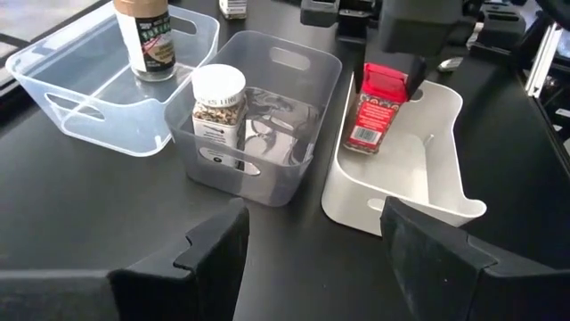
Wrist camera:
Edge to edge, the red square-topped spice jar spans 46 mm.
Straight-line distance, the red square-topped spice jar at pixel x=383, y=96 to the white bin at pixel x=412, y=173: 139 mm.
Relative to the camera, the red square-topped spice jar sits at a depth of 295 mm.
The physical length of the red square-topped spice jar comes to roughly 102 mm.
